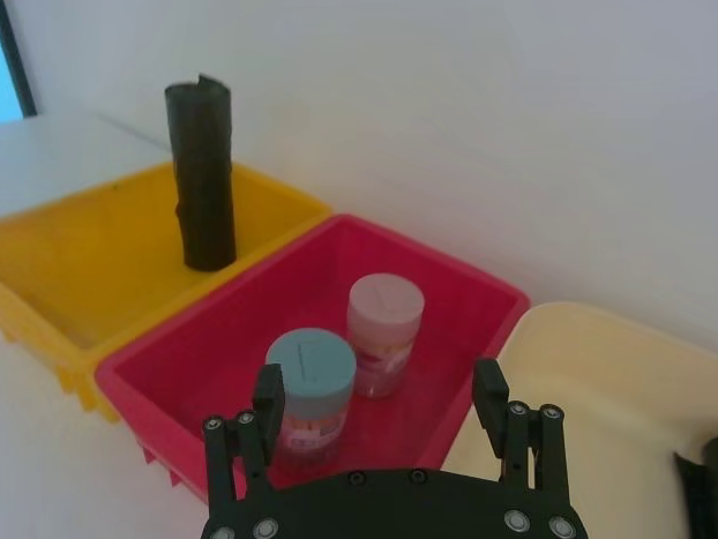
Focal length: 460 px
blue-capped jar (x, y): 312,375
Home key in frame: N
Distance (pixel 65,298, pixel 372,418): 271 mm
